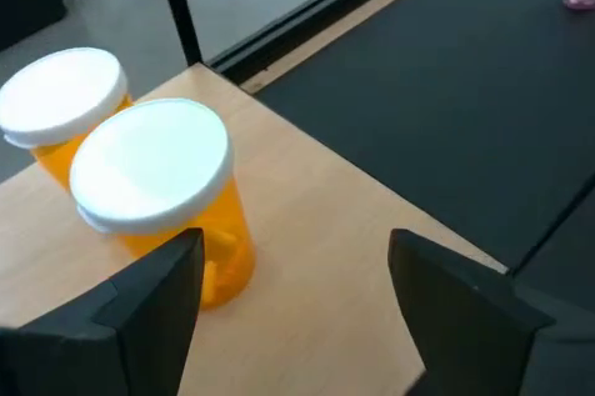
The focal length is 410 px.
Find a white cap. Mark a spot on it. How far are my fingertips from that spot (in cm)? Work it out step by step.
Where the fingertips would meet: pixel (298, 245), depth ≈ 11.0 cm
White cap: pixel (64, 91), depth ≈ 13.5 cm
Forward = object depth - fingertip depth = 13.5 - 11.0 = 2.5 cm
Right of the fingertips ≈ -7.6 cm
Down from the fingertips ≈ -4.7 cm
Total distance = sqrt(forward^2 + right^2 + down^2) = sqrt(2.5^2 + (-7.6)^2 + (-4.7)^2) = 9.3 cm
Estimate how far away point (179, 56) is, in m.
1.822
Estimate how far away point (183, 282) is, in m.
0.086
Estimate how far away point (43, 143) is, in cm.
12.8
